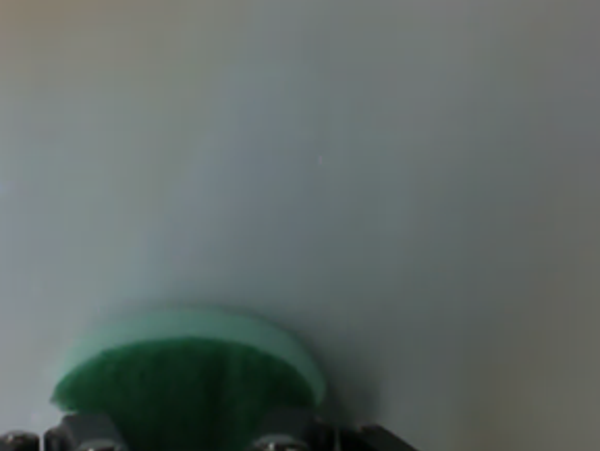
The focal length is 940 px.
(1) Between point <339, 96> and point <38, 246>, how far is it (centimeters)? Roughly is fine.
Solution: 10 cm.
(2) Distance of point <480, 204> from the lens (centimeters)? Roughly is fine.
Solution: 27 cm.
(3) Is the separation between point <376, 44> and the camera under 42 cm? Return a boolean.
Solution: True
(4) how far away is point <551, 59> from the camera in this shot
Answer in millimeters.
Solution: 265 mm.
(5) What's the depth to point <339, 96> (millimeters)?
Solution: 263 mm.
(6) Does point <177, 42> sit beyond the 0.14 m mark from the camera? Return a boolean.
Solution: True
